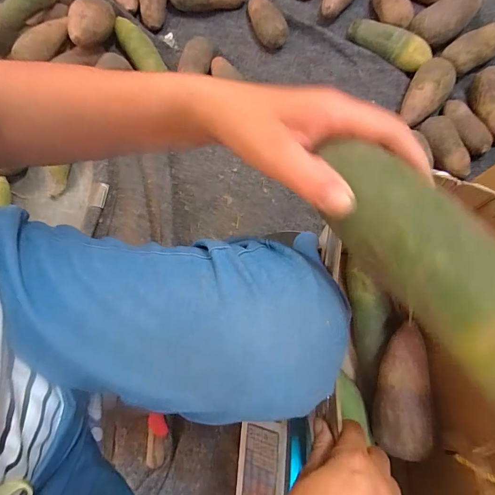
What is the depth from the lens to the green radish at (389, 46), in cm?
76.7
